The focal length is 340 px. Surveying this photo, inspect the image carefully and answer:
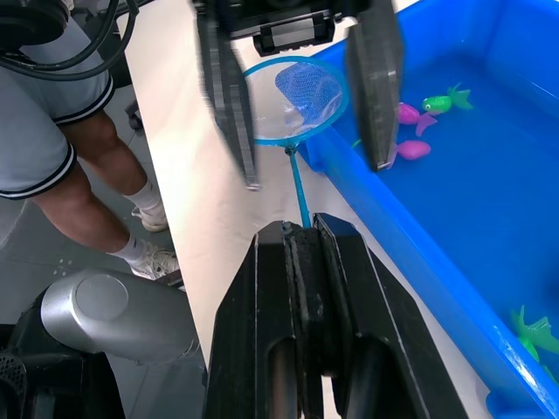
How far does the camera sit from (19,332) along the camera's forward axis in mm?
335

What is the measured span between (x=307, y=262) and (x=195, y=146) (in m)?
0.324

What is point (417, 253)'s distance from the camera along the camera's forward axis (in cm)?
17.3

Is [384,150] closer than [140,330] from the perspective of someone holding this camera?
Yes

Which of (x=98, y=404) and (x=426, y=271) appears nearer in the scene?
(x=426, y=271)

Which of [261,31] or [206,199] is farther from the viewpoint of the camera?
[206,199]

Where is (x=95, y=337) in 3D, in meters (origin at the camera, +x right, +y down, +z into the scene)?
(-0.183, 0.131, 0.335)

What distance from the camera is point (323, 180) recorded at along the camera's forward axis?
28.0 centimetres

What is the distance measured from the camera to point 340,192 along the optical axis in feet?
0.864

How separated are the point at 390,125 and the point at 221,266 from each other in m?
0.203

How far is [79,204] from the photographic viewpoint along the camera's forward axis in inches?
29.50

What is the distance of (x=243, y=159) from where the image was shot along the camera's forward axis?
11.6 centimetres

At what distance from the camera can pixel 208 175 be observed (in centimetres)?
34.1

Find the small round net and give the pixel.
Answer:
(300, 98)

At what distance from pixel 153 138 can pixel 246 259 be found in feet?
1.161

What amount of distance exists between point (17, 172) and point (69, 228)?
0.230 meters

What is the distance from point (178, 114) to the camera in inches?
16.14

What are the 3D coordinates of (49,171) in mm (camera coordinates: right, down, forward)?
(-419, -62, 614)
